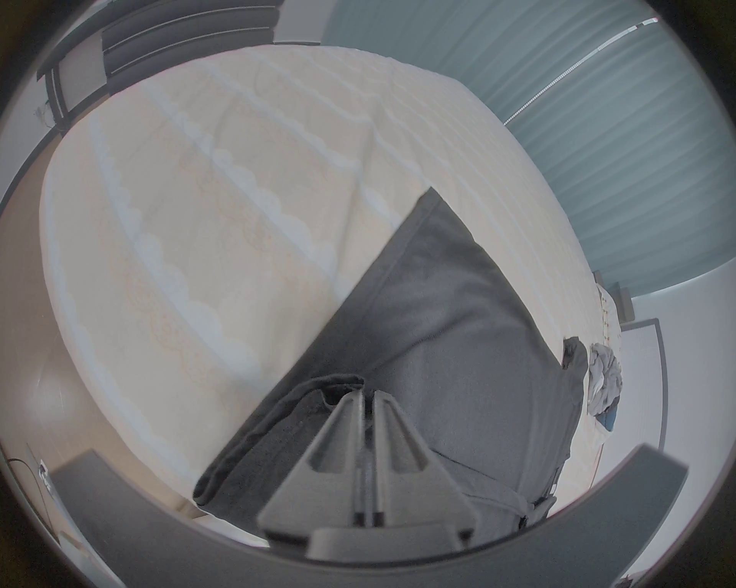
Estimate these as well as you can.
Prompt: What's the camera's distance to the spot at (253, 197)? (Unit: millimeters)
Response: Roughly 114 millimeters.

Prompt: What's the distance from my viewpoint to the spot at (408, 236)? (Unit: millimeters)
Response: Roughly 153 millimeters.

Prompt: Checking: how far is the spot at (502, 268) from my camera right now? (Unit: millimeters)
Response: Roughly 221 millimeters.

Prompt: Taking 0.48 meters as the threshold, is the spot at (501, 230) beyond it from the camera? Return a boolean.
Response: False

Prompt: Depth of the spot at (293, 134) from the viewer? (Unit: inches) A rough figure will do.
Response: Roughly 6 inches.

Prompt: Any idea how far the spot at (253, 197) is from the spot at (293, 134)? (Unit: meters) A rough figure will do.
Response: Roughly 0.08 meters.

